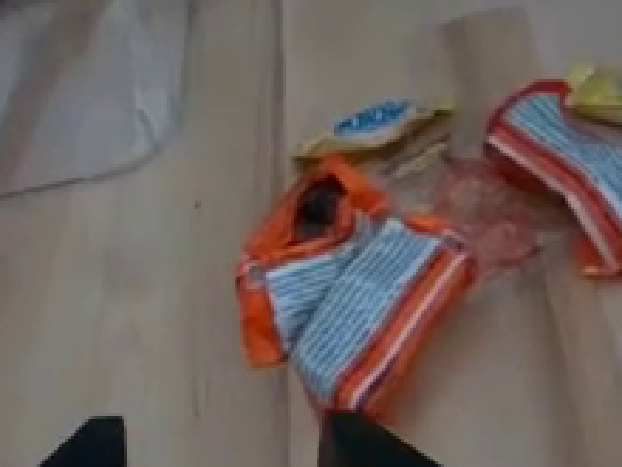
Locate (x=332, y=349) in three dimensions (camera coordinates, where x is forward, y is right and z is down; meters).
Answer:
(0.271, 0.005, 0.034)

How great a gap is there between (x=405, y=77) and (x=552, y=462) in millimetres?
166

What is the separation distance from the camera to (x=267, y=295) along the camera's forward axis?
0.980 feet

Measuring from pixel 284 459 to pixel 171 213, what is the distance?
0.391 ft

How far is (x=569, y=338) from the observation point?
0.922 feet

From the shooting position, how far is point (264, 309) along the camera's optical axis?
0.298 metres

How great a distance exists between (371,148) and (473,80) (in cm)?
5.0

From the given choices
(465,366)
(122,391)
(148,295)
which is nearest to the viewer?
(465,366)

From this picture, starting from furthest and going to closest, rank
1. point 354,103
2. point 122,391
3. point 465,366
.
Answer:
1. point 354,103
2. point 122,391
3. point 465,366

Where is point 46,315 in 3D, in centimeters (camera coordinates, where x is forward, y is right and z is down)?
(33.9, -10.1, 3.1)

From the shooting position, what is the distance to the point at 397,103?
342 mm

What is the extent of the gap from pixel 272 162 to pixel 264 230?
0.173 feet

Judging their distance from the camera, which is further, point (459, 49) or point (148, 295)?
point (459, 49)

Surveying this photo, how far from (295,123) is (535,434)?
15.9 centimetres

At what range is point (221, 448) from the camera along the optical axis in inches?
11.16

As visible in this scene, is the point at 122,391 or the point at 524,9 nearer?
the point at 122,391

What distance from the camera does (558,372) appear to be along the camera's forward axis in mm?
275

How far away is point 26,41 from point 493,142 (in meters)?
0.164

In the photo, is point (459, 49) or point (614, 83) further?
point (459, 49)

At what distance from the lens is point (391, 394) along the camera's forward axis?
0.269 m

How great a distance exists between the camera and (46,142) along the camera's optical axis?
0.370 metres

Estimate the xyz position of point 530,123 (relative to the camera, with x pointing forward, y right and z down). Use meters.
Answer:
(0.312, 0.066, -0.034)

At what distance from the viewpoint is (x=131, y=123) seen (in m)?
0.370
